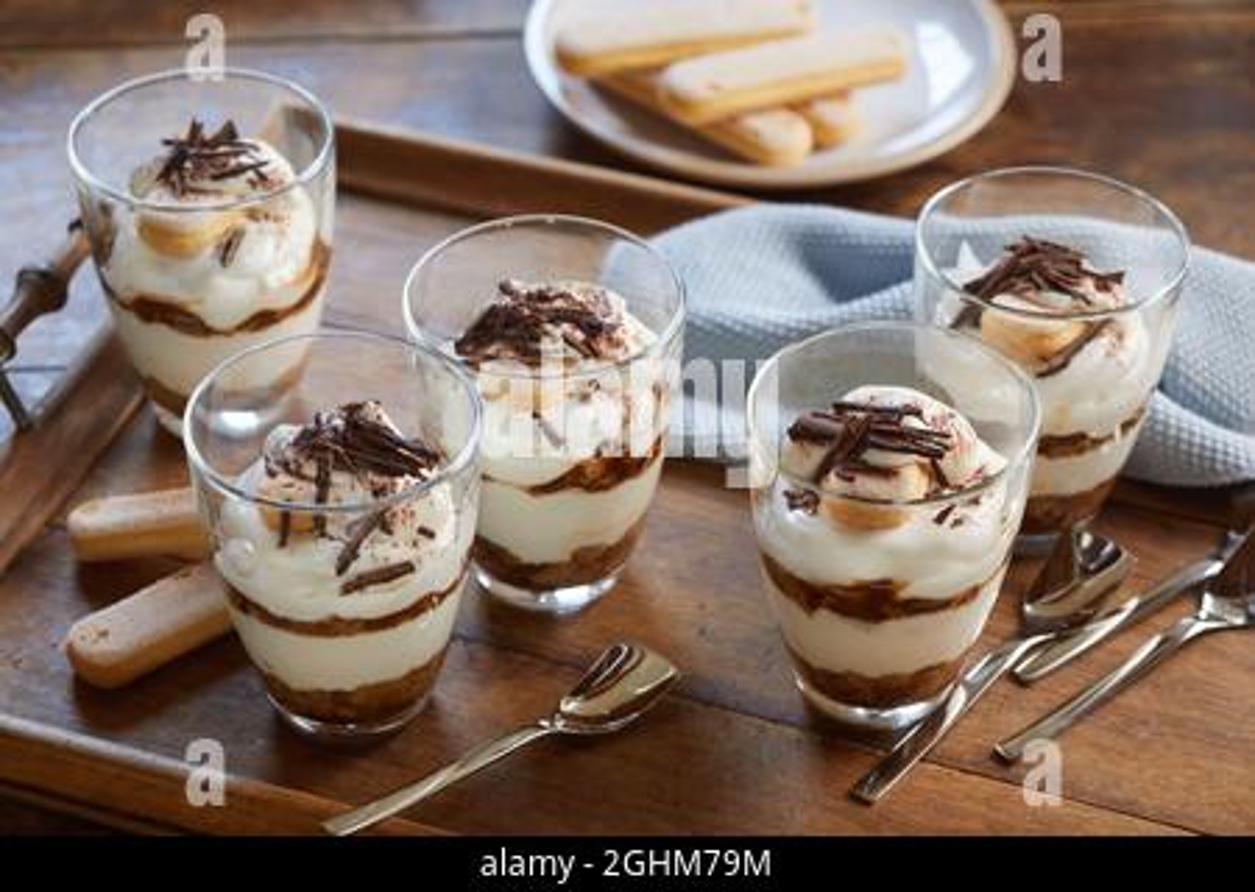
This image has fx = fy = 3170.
Report the longest visible dimension of the ladyfinger biscuit at (779, 73). I need it in cm. Round it. Leave out the unit.
8
How far is the glass dessert cup at (341, 519) from where the picture was taken? I need it in cm. Round it. Leave out the unit.
79
Find the true width of the dessert in glass at (885, 508). I need it in cm. Round it. Leave out the unit.
7
